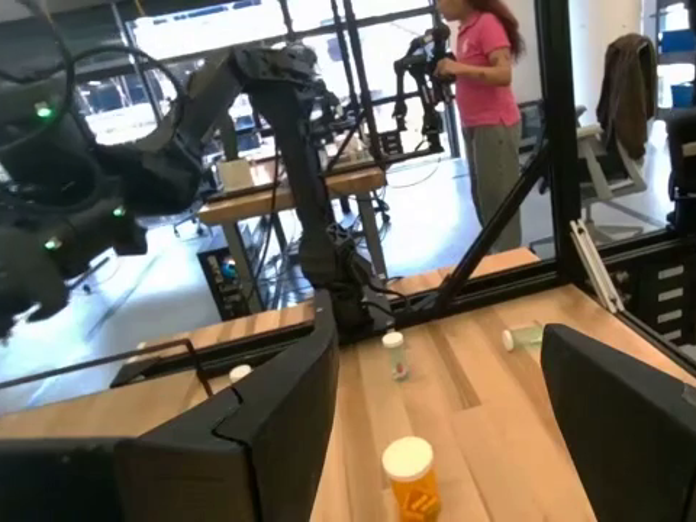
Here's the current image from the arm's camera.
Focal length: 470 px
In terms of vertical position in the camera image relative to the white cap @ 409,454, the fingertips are further up.
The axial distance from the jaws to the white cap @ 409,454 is 23.6 cm.
